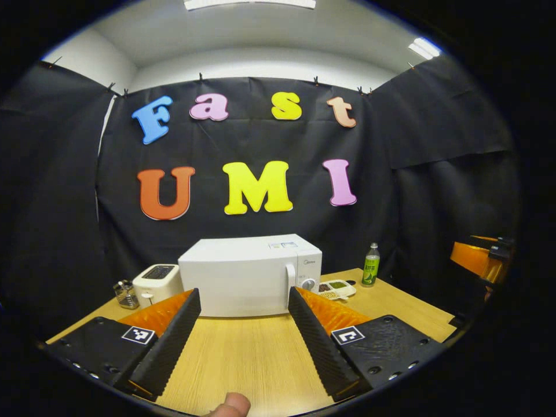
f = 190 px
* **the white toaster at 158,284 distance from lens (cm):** 42.1
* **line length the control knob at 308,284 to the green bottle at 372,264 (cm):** 34.2
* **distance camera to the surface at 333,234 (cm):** 103.0
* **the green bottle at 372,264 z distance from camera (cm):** 67.7
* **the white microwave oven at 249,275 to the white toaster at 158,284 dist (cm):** 28.2
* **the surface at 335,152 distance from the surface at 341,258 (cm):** 73.0
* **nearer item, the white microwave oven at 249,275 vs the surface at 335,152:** white microwave oven at 249,275
